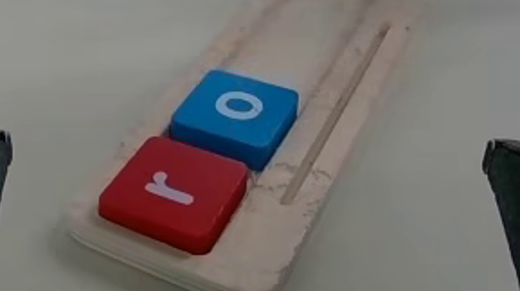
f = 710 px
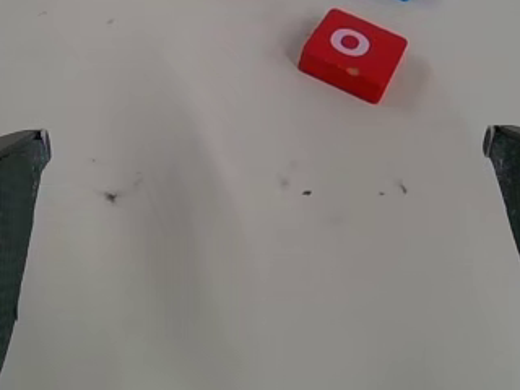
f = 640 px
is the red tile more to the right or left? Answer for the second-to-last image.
left
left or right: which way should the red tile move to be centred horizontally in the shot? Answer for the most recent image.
left
